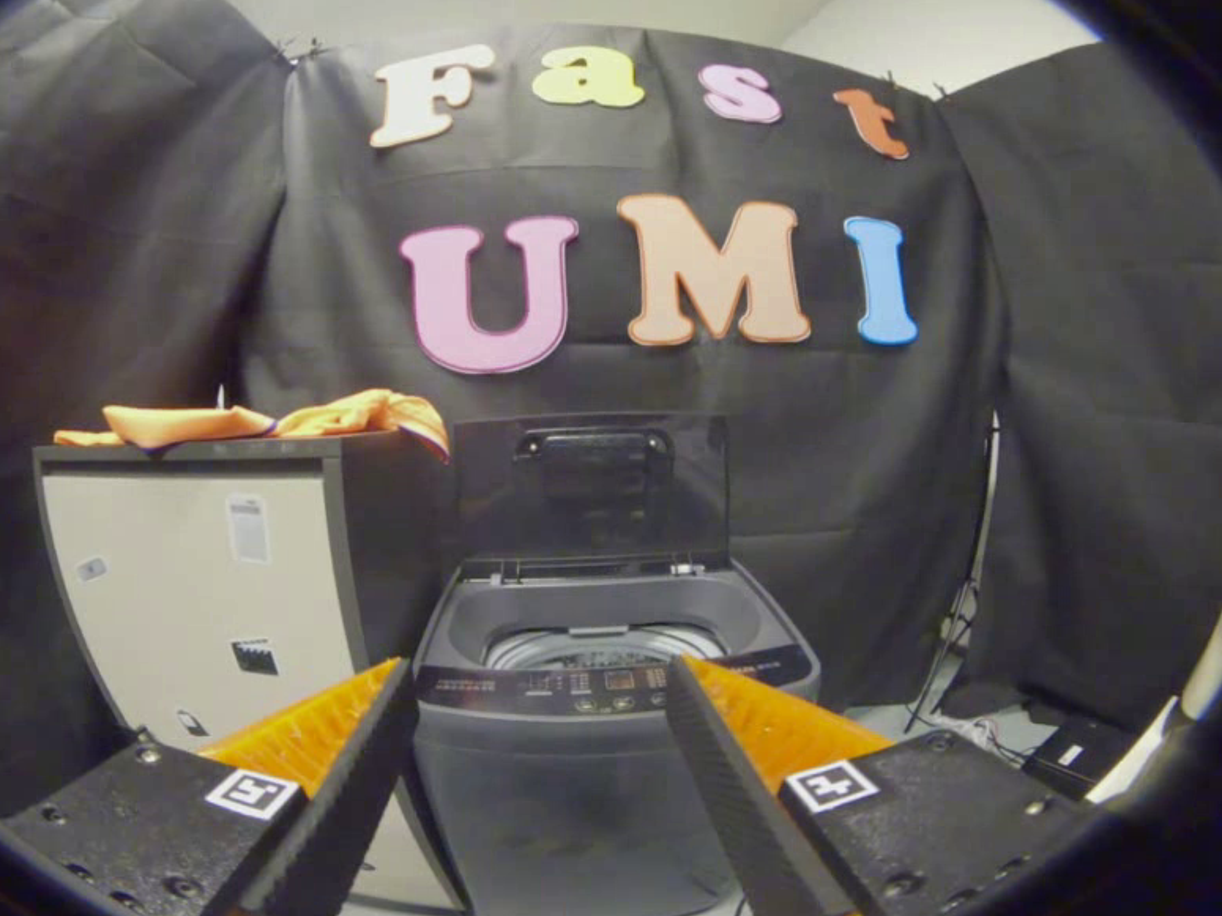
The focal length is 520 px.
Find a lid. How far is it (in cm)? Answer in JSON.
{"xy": [585, 487], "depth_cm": 62.9}
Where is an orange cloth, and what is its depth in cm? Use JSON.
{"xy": [376, 409], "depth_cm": 46.3}
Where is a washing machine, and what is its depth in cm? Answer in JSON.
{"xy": [599, 587], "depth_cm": 60.7}
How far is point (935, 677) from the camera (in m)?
0.96
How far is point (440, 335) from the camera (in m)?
0.83
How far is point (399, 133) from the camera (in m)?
0.77
